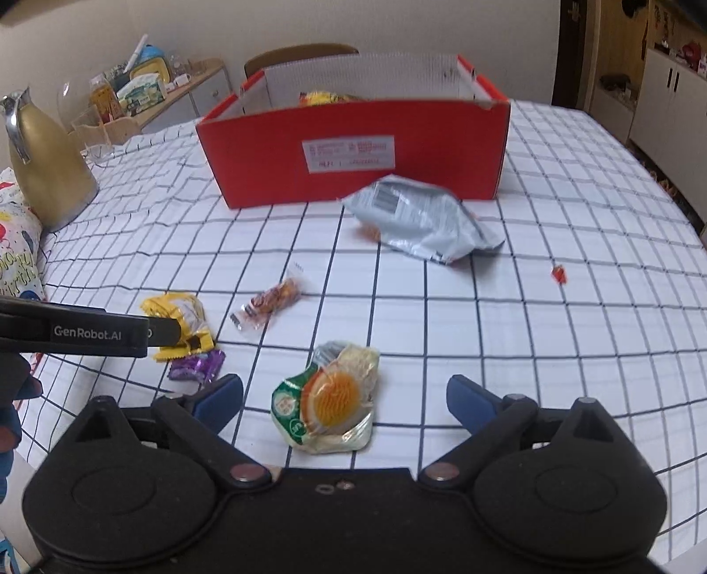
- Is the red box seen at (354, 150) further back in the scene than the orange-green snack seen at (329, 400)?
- yes
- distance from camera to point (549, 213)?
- The depth is 27.6 cm.
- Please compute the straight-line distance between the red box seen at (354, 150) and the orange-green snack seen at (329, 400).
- Straight line: 20.8 cm.
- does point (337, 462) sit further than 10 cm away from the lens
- yes
